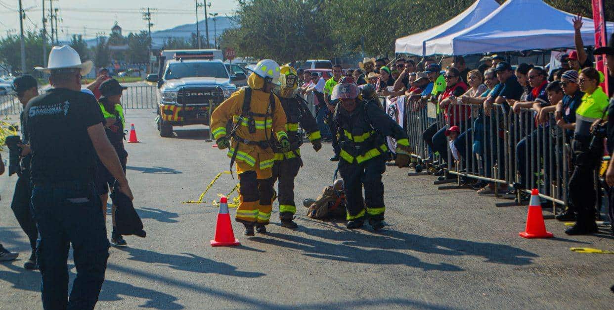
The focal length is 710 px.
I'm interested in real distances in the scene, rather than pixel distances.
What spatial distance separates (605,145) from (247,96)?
151 inches

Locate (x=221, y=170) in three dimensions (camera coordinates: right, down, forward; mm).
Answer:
(-1581, 289, 13164)

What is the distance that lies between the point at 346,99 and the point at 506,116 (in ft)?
8.56

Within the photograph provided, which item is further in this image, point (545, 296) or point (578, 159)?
point (578, 159)

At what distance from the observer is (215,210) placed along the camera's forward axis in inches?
372

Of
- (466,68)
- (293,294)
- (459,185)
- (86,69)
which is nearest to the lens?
(86,69)

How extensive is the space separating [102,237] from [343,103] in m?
4.28

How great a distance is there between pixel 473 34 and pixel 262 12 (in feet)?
106

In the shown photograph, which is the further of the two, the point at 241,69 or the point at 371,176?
the point at 241,69

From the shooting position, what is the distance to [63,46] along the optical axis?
15.9 feet

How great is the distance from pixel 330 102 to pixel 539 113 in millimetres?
8093

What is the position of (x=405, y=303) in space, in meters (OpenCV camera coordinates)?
(0.75, 1.13, 5.40)

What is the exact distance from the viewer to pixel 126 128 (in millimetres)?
23047

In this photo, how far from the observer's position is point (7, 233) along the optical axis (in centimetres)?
830

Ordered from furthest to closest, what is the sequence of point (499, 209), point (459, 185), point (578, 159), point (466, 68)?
point (466, 68) > point (459, 185) > point (499, 209) > point (578, 159)

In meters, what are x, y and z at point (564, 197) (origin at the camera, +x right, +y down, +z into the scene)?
(2.98, 0.49, 8.22)

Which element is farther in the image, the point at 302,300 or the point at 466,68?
the point at 466,68

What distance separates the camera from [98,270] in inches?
174

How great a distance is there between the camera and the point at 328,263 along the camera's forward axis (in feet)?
21.9

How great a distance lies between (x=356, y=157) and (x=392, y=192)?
2.53m

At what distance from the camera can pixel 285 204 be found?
8.38 meters

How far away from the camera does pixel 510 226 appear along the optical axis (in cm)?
802

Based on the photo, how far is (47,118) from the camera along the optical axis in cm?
432
